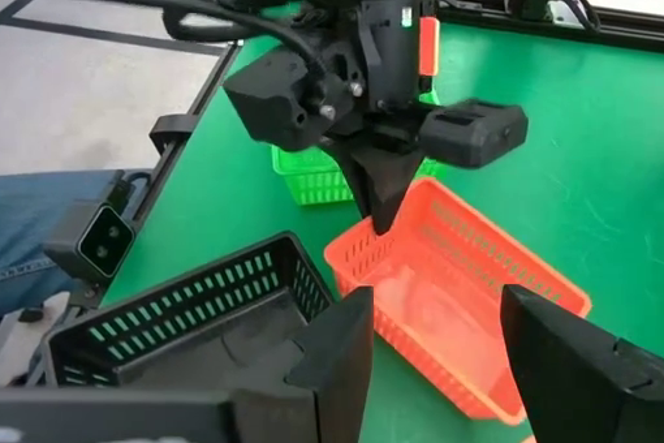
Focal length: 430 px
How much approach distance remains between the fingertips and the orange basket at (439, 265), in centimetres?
21.6 cm from the fingertips.
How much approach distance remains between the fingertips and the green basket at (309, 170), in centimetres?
22.8 cm from the fingertips.
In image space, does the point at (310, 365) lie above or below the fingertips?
The point at (310, 365) appears below the fingertips in the photo.
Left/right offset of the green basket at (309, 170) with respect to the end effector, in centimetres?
7.9 cm to the left, roughly.
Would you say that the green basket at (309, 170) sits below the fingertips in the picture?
No.
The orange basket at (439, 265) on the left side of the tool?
No.
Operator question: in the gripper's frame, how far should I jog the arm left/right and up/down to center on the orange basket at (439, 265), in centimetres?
It's 2.3 cm to the right and 9.0 cm down.
